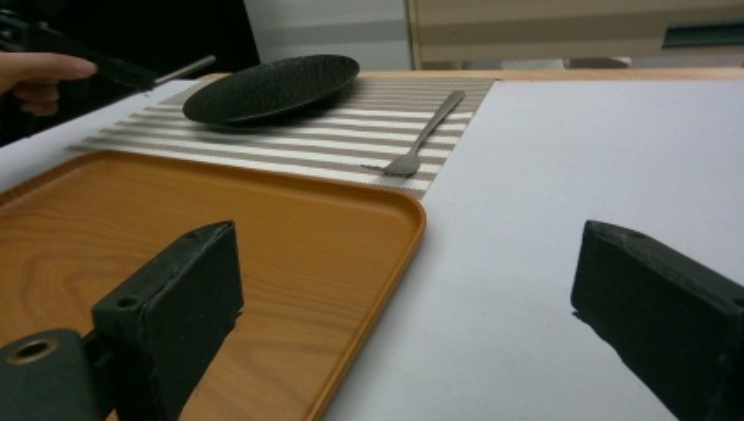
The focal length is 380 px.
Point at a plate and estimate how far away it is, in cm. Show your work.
Location: (267, 92)
Edges: (183, 112), (358, 68)
Apparent size = sqrt((358 - 183)^2 + (112 - 68)^2) = 180 px
Actual size: about 20.3 cm
Distance from the camera = focal length * actual size / apparent size = 380 * 20.3 / 180 = 42.9 cm
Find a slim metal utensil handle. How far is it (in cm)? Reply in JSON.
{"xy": [455, 97], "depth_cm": 37.7}
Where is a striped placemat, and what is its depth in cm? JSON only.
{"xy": [357, 128], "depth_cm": 35.6}
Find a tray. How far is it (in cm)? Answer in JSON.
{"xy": [329, 232], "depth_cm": 23.5}
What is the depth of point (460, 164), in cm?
28.0
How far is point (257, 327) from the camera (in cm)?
18.3
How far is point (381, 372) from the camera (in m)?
0.158
